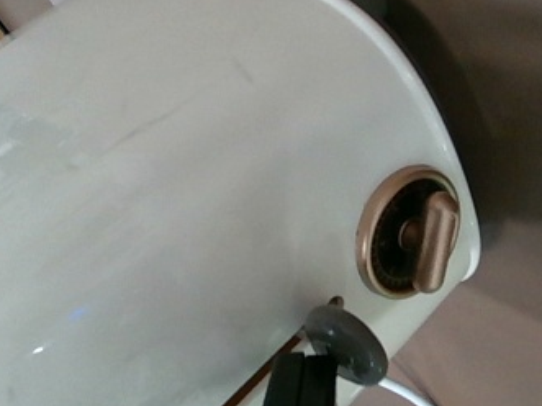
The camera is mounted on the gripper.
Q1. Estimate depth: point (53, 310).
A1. approx. 144 mm

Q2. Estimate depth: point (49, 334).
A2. approx. 143 mm

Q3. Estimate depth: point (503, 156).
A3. approx. 194 mm

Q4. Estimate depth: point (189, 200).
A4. approx. 154 mm

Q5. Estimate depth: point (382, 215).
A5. approx. 171 mm

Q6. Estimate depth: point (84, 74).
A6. approx. 190 mm

